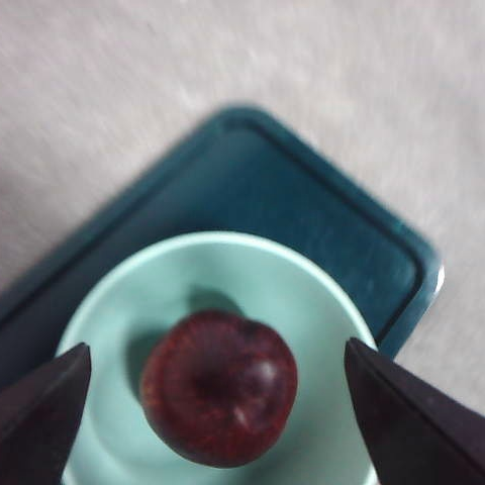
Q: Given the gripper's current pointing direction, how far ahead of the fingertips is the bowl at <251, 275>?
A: 88 mm
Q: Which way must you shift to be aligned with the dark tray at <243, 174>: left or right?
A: Right
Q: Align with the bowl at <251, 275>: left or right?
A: Right
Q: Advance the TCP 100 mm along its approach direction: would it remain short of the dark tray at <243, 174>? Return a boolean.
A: True
